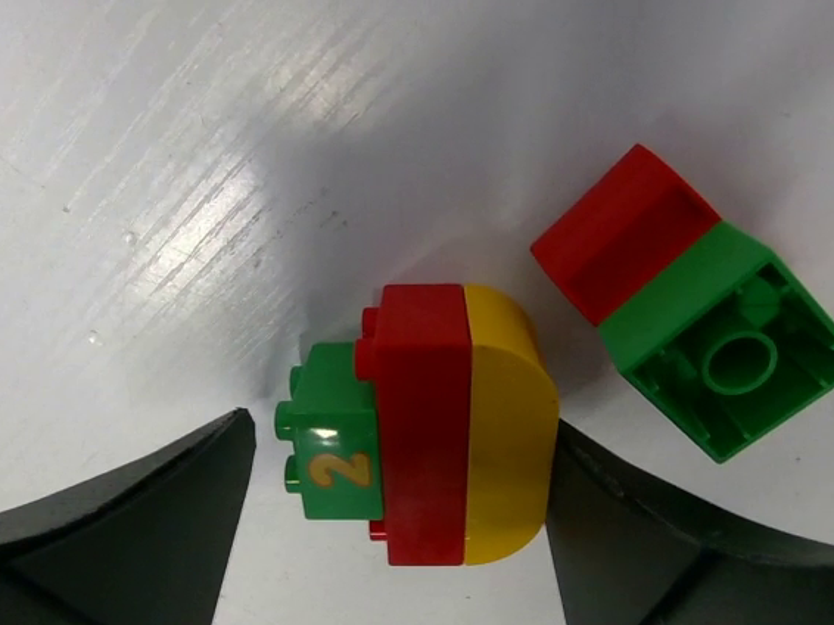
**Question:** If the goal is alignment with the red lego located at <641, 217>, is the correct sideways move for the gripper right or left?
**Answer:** Right

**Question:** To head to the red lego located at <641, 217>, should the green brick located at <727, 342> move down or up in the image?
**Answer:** Up

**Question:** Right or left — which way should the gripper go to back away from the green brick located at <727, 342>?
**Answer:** Left

